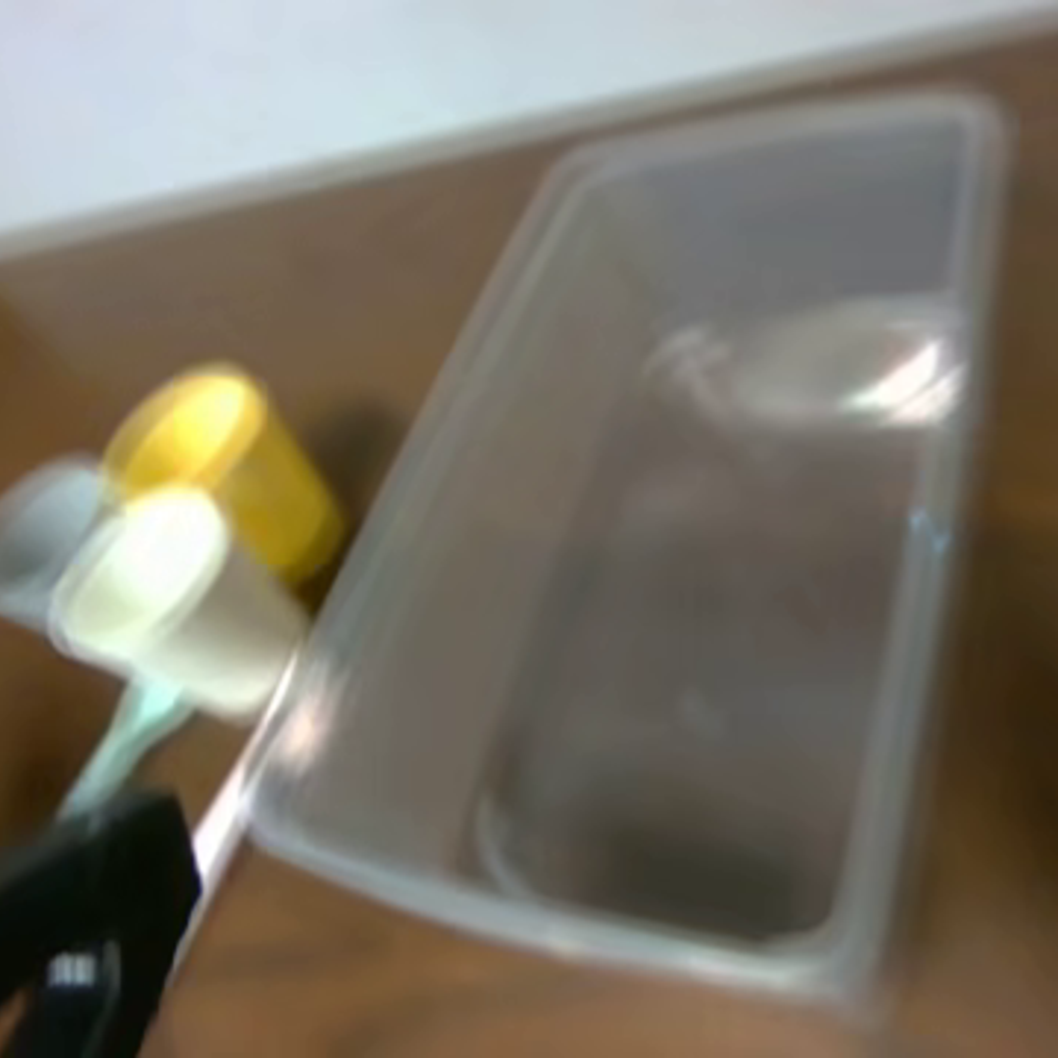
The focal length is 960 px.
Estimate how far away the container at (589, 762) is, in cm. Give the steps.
True size ≈ 20.2 cm
Opposite edges: (404, 455), (958, 564)
Size in the image = √((958 - 404)² + (564 - 455)²) = 565 px
Depth = focal length · true size / size in the image = 960 · 20.2 / 565 = 34.3 cm
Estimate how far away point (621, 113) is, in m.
0.63
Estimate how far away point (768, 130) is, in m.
0.39
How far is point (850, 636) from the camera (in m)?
0.34
